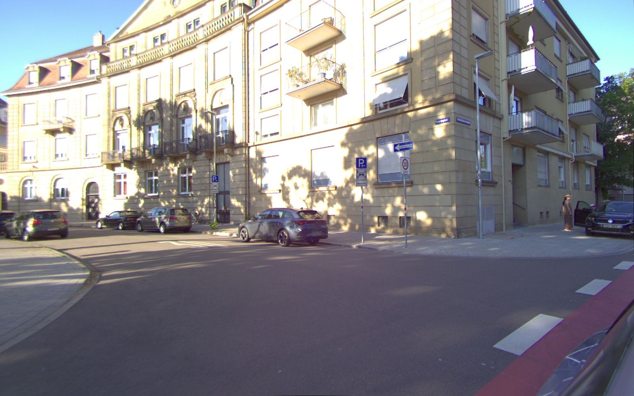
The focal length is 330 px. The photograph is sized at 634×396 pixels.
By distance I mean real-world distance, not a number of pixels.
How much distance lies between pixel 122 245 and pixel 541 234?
57.1 feet

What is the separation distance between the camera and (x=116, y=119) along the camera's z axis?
104ft

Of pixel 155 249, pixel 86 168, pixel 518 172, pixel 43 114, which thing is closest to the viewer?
pixel 155 249

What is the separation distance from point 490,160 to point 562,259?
7867mm

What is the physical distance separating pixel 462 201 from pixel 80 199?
36.4 m

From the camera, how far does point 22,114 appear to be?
36501 mm

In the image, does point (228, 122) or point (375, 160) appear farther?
point (228, 122)

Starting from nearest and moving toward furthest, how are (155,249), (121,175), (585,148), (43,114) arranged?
1. (155,249)
2. (585,148)
3. (121,175)
4. (43,114)

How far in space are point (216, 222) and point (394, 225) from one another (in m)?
14.5

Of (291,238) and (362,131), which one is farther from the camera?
(362,131)

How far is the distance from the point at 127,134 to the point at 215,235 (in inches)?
758

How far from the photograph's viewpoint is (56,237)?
16.9 metres

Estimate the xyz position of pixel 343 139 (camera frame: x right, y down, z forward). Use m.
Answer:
(1.62, -2.80, 17.32)

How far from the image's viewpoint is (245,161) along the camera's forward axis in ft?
74.2

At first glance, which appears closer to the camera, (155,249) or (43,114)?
(155,249)

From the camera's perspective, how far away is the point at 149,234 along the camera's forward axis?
17.7m

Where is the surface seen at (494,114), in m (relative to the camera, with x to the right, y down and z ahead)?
(8.66, -3.68, 15.59)

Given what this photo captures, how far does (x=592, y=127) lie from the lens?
29.0m

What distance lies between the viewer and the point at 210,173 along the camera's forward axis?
798 inches

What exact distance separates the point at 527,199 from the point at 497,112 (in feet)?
19.6

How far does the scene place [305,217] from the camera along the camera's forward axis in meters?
12.0

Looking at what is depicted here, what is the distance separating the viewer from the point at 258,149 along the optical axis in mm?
22034

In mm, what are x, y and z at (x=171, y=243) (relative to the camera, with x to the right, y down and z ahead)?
(-5718, 1901, 13256)
